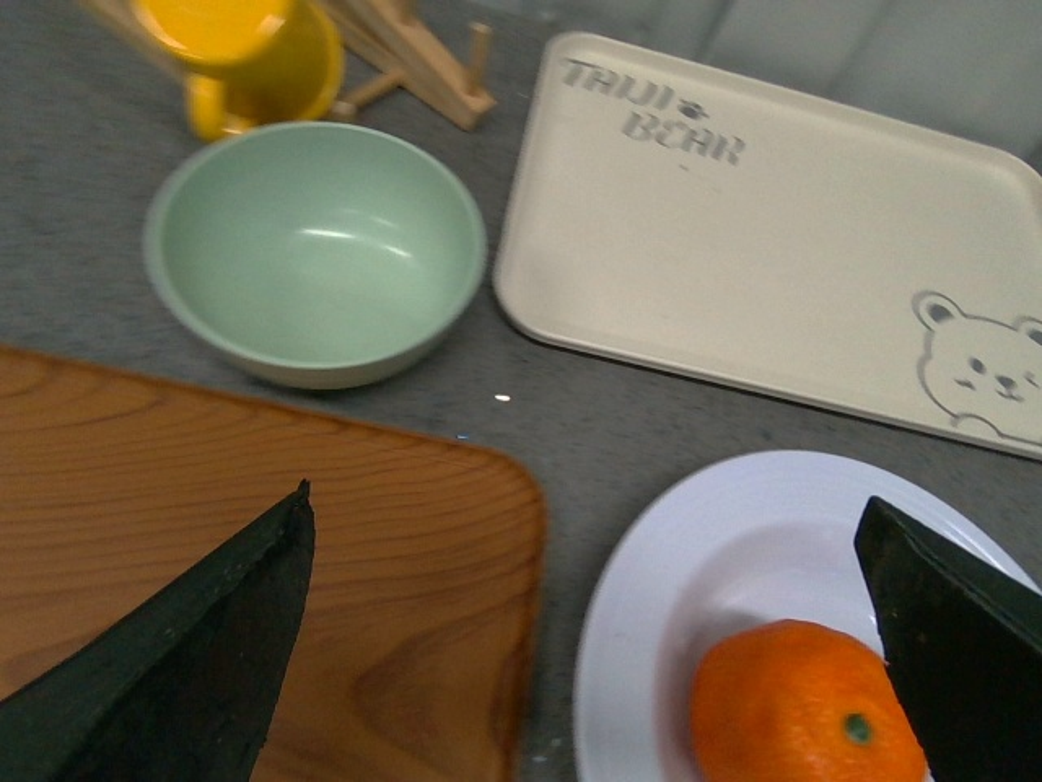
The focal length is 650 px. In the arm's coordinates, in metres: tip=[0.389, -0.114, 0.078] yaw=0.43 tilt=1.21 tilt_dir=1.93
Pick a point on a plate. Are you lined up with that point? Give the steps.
Plate: pixel (733, 540)
Where the gripper would land if lowered straight down: (458, 745)
Offset right in the image: about 0.111 m
Offset up in the image: about 0.080 m
Image right, in the arm's axes = (cos(yaw), sin(yaw)) = (cos(0.43), sin(0.43)) = (0.909, 0.417)
Image up, in the arm's axes = (-sin(yaw), cos(yaw)) = (-0.417, 0.909)
Move = offset right * image right + offset up * image up = 0.111 * (0.909, 0.417) + 0.080 * (-0.417, 0.909) = (0.068, 0.119) m
New position = tip + move = (0.389, -0.114) + (0.068, 0.119) = (0.457, 0.005) m
Distance to move = sqrt(0.068^2 + 0.119^2) = 0.137 m
Lined up (within 0.02 m)? 0.137 >= 0.02, so no
